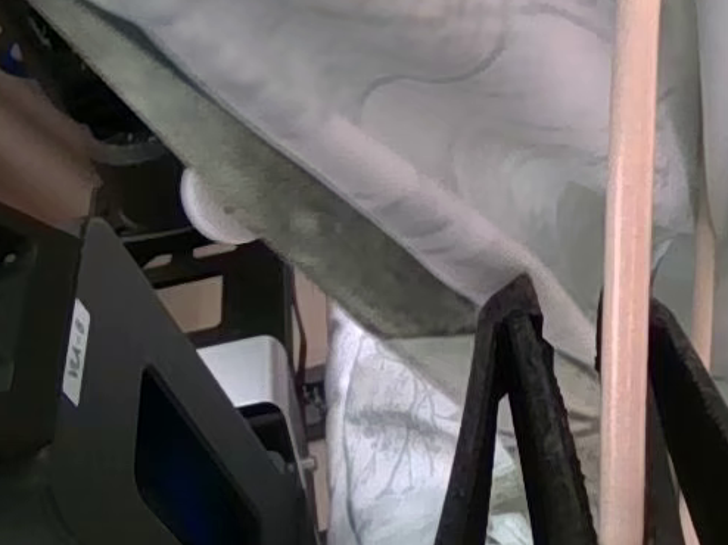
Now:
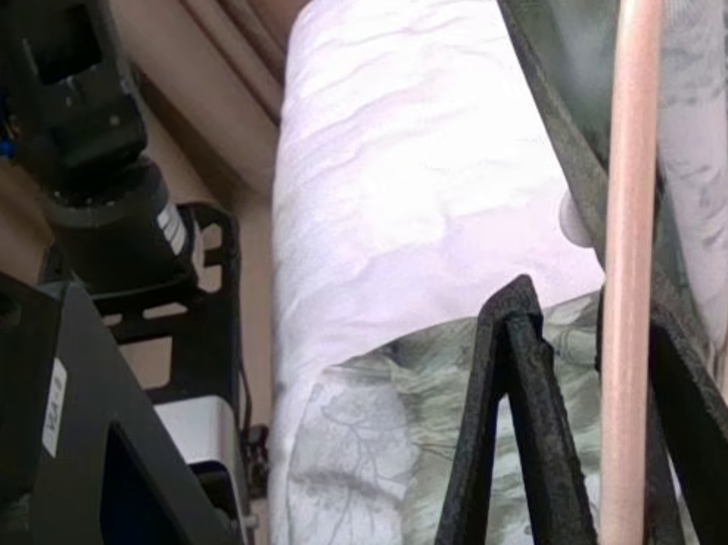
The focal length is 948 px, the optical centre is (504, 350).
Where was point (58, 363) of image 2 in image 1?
[79, 305]
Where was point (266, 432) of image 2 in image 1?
[323, 371]
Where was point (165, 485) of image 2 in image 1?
[210, 430]
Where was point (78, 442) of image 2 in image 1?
[106, 389]
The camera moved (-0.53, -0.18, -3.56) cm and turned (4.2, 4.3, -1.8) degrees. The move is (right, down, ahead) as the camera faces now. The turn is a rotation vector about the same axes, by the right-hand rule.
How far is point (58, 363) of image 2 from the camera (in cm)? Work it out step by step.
Same point in image 1: (79, 305)
Lens distortion: small
Without the rotation = (79, 305) rotated by (-4.2, -4.3, 1.8) degrees = (-8, 359)
Disparity in x = -8 - 58 = -66 px
Pixels from centre = -8 - 504 = -512 px
Depth = (focal length * move right - pixels from centre * move ahead) / disparity = (948 * (-0.53) - (-512) * (-3.56)) / (-66) = (-502.44 - 1822.72) / (-66) = -2325.16 / (-66) = 35.2 cm
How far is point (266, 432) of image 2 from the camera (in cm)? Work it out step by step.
Same point in image 1: (323, 371)
Lens distortion: small
Without the rotation = (323, 371) rotated by (-4.2, -4.3, 1.8) degrees = (245, 435)
Disparity in x = 245 - 266 = -21 px
Pixels from centre = 245 - 504 = -259 px
Depth = (focal length * move right - pixels from centre * move ahead) / disparity = (948 * (-0.53) - (-259) * (-3.56)) / (-21) = (-502.44 - 922.04) / (-21) = -1424.48 / (-21) = 67.8 cm
